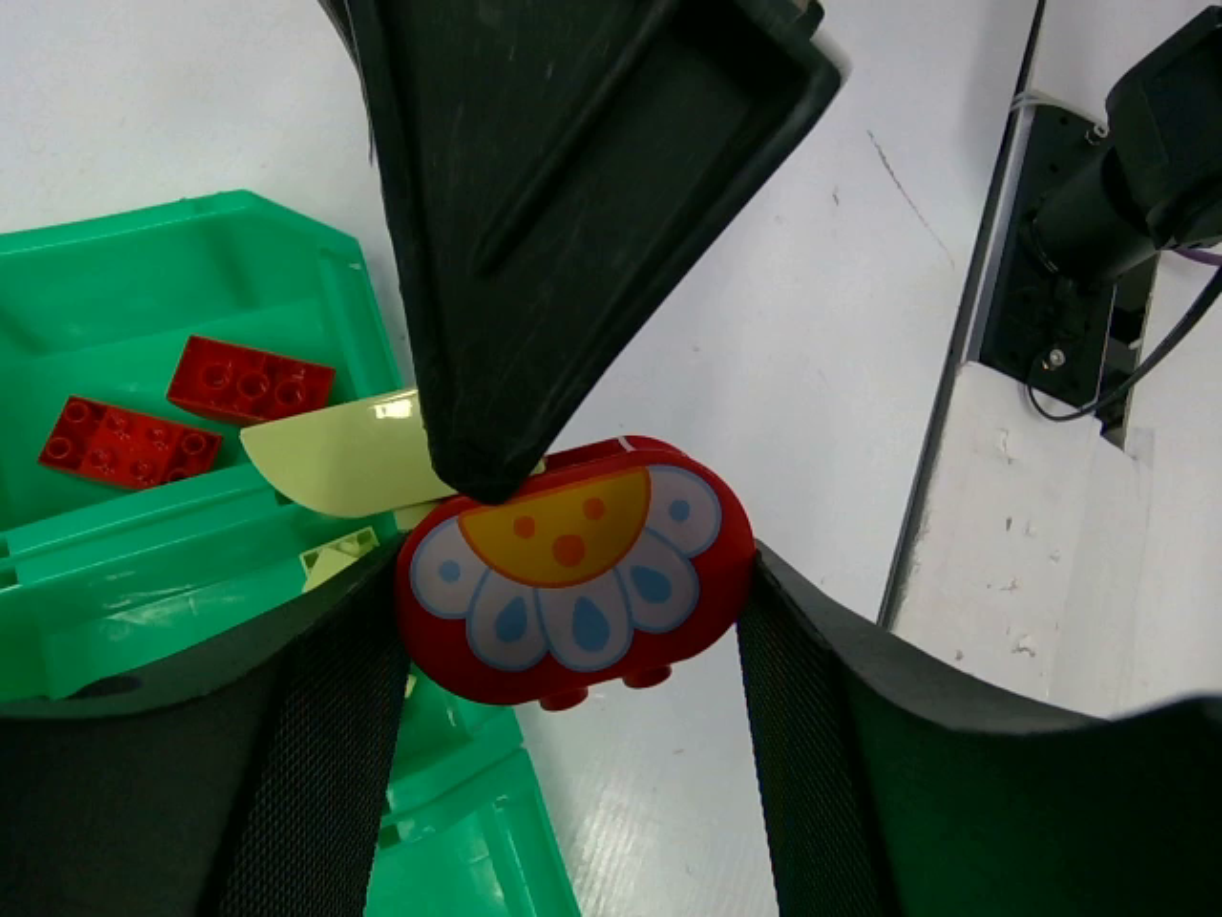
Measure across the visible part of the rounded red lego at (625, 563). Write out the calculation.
Physical size ~ 6.1 cm
Opposite edges: (399, 622), (750, 532)
Size in pixels = sqrt((750 - 399)**2 + (622 - 532)**2) = 362 px
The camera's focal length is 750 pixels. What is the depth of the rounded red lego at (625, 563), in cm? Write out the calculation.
Distance = focal length * physical size / size in pixels = 750 * 6.1 / 362 = 12.6 cm
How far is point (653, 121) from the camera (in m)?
0.10
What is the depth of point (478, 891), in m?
0.31
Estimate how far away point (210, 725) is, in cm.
7.0
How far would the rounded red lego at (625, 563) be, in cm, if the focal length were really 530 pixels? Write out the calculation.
Distance = focal length * physical size / size in pixels = 530 * 6.1 / 362 = 8.9 cm
